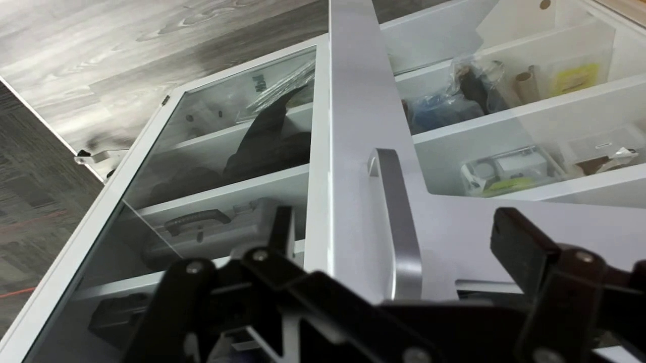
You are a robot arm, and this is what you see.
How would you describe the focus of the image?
Somewhat soft and blurry
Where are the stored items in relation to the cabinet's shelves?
The items are resting on the shelves.
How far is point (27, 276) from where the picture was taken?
2.3 m
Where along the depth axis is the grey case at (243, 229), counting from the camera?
0.8 m
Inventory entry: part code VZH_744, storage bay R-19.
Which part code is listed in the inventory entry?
VZH_744
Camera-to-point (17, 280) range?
2.4 m
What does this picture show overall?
A wrist or gripper camera view of a white cabinet with glass-panelled doors, a metal handle and shelves holding assorted items, with black gripper parts in the foreground.
